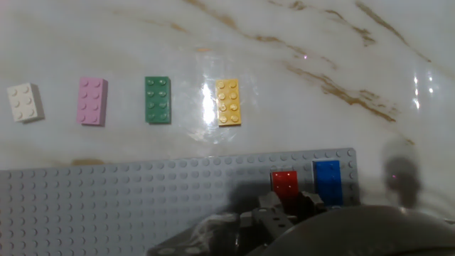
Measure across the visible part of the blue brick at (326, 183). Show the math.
Real span ≈ 1.8 cm
Opposite edges: (315, 184), (340, 182)
Apparent span = √((340 − 315)² + (184 − 182)²) = 25 px
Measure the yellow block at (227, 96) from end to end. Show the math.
Real span ≈ 3.2 cm
Opposite edges: (226, 80), (230, 124)
Apparent span = √((230 − 226)² + (124 − 80)²) = 44 px
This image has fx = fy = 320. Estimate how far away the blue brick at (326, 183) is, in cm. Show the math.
Distance = focal length × real span / apparent span = 320 × 1.8 / 25 = 23.0 cm
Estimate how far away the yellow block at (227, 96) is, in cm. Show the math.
Distance = focal length × real span / apparent span = 320 × 3.2 / 44 = 23.3 cm
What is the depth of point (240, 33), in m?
0.236
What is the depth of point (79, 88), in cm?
22.1
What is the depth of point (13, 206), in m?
0.218
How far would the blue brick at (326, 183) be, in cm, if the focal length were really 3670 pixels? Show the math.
Distance = focal length × real span / apparent span = 3670 × 1.8 / 25 = 264.2 cm
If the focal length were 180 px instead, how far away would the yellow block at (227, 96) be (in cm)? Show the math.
Distance = focal length × real span / apparent span = 180 × 3.2 / 44 = 13.1 cm
